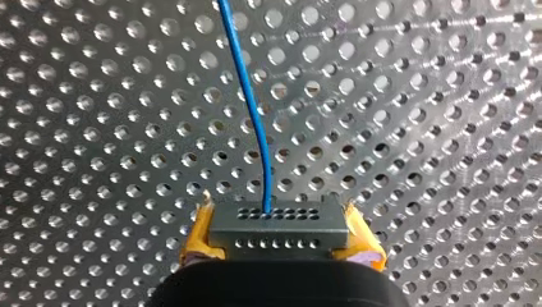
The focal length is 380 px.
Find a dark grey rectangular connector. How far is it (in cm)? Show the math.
Position in the image: (298, 233)
Edge pixels: (209, 231), (346, 227)
Span in the image = sqrt((346 - 209)**2 + (231 - 227)**2) = 137 px
Physical span ~ 4.0 cm
Distance from the camera = focal length * physical span / span in the image = 380 * 4.0 / 137 = 11.1 cm
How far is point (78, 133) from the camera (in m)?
0.246
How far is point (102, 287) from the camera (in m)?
0.283
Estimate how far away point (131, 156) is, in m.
0.250
